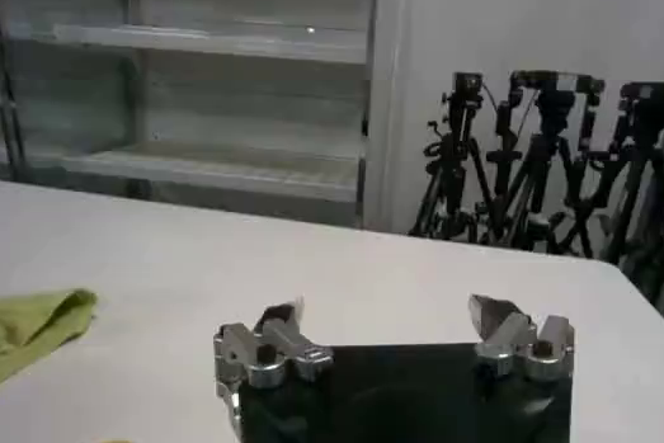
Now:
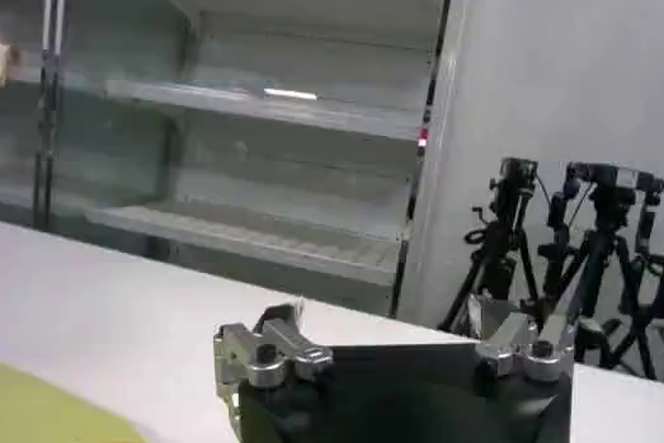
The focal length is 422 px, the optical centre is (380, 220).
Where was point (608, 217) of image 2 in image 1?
[551, 121]
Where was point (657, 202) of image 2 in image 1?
[597, 102]
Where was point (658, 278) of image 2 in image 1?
[599, 172]
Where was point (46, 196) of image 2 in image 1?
[19, 149]
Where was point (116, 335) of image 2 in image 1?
[116, 257]
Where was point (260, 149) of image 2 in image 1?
[221, 82]
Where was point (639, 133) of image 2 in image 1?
[586, 35]
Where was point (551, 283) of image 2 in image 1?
[501, 186]
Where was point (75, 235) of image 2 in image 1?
[56, 184]
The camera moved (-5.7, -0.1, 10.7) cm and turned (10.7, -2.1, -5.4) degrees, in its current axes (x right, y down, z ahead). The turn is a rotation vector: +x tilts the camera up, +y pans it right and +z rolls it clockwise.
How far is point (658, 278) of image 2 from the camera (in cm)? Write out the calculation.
Same point in image 1: (599, 172)
Lens distortion: small
With the camera's turn undone = (599, 172) rotated by (-10.7, 2.1, 5.4) degrees = (619, 273)
Shift in x = 619 - 658 = -39 px
Pixels from centre = 619 - 380 = 239 px
Depth = (focal length × move right - pixels from centre × move ahead) / shift = (422 × (-5.7) - 239 × 10.7) / (-39) = (-2405.4 - 2557.3) / (-39) = -4962.7 / (-39) = 127.2 cm
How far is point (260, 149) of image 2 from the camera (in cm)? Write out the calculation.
Same point in image 1: (221, 82)
Lens distortion: small
With the camera's turn undone = (221, 82) rotated by (-10.7, 2.1, 5.4) degrees = (254, 154)
Shift in x = 254 - 260 = -6 px, too small to triangulate
Depth ≈ 146.9 cm
